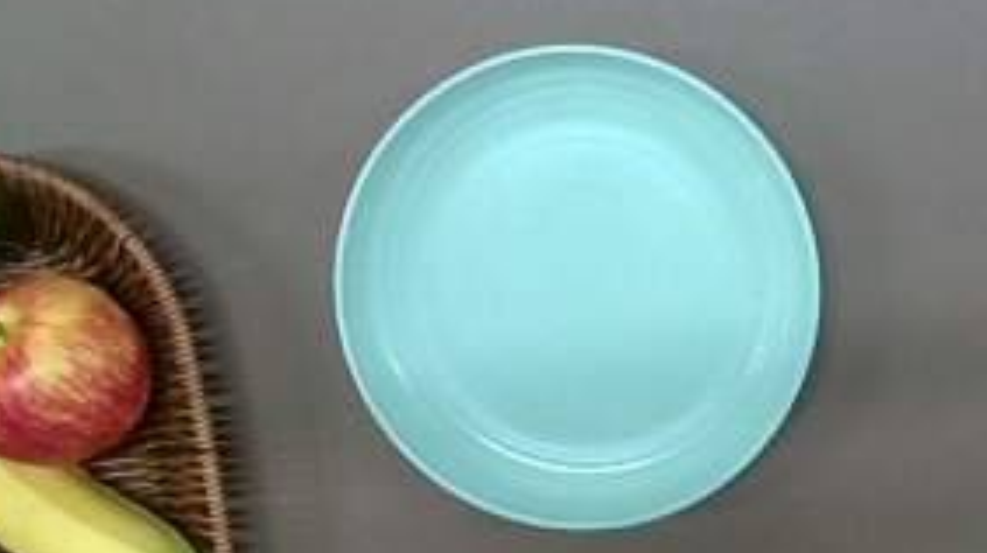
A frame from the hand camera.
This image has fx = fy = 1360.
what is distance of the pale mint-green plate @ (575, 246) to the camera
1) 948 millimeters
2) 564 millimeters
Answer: 2
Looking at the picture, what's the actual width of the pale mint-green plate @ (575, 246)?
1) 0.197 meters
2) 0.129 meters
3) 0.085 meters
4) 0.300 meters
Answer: 1
